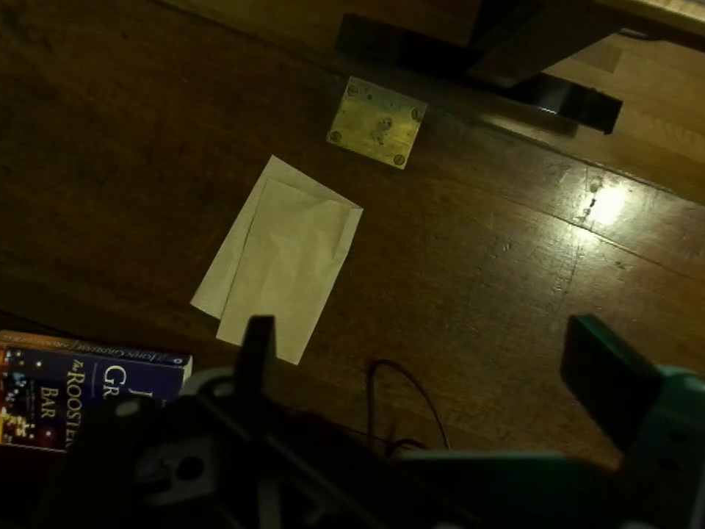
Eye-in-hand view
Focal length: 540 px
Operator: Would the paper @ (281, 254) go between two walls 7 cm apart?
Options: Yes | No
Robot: No
